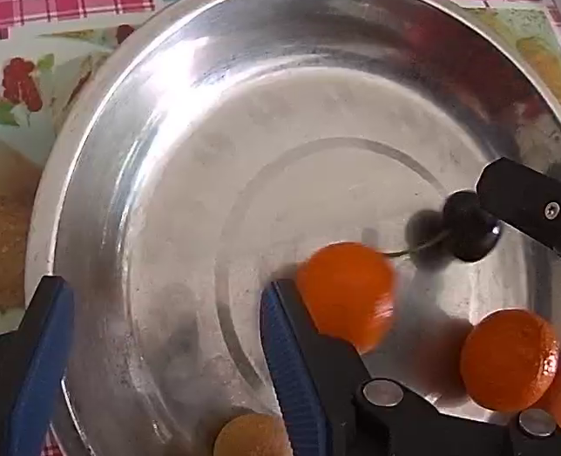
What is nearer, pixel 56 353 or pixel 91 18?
pixel 56 353

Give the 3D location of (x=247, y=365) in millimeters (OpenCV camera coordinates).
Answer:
(-10, 46, 176)

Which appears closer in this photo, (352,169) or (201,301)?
(201,301)

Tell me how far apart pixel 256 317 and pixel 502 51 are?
0.149 meters

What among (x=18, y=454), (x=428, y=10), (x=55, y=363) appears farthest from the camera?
(x=428, y=10)

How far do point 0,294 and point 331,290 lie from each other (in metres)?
0.104

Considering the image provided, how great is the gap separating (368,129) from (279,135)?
39mm

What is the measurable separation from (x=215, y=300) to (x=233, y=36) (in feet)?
0.301

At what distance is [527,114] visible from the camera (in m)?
0.218

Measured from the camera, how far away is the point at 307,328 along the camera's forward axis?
10.4 centimetres

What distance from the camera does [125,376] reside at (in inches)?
6.12

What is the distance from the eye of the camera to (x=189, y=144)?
7.19 inches

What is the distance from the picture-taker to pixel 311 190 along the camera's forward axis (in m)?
0.198

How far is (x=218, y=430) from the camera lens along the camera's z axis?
16.7 centimetres

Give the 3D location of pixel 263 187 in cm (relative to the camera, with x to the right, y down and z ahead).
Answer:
(-0.6, -1.4, 19.1)

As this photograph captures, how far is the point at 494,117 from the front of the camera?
0.736 feet

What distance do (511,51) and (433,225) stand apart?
8.3 centimetres

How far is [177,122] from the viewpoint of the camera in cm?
17.9

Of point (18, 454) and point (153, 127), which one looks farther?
point (153, 127)

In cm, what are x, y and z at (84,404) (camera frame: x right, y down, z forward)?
(-4.9, 4.9, 13.1)

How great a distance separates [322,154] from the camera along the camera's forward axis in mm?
203

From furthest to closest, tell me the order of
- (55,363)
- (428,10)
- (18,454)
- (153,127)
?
(428,10) → (153,127) → (55,363) → (18,454)

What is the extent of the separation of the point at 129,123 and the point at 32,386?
0.099 m
